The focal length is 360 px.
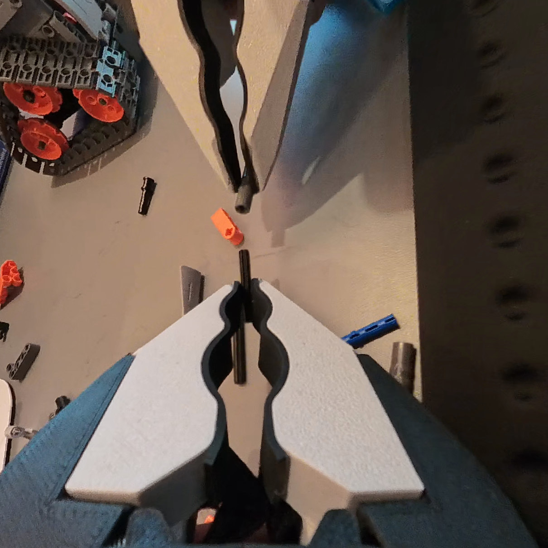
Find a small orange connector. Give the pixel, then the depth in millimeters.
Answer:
[227, 226], 191 millimeters

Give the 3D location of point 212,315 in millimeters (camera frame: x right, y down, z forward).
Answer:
(-19, 14, 108)

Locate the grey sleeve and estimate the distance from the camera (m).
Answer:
(243, 202), 0.161 m

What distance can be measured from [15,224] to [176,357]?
35.0 centimetres

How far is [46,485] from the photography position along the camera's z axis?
5.7cm

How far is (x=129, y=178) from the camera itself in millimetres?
268

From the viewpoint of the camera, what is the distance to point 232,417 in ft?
0.516

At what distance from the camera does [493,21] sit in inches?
5.61

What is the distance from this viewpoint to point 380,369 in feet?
0.294

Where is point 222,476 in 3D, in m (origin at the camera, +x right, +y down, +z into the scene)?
(-0.020, 0.078, 0.128)

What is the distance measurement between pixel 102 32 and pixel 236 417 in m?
0.263

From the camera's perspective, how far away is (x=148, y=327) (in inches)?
8.05

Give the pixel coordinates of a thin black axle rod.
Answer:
[241, 325]

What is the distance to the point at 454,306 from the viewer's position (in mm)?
115

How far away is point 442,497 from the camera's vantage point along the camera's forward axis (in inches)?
2.36
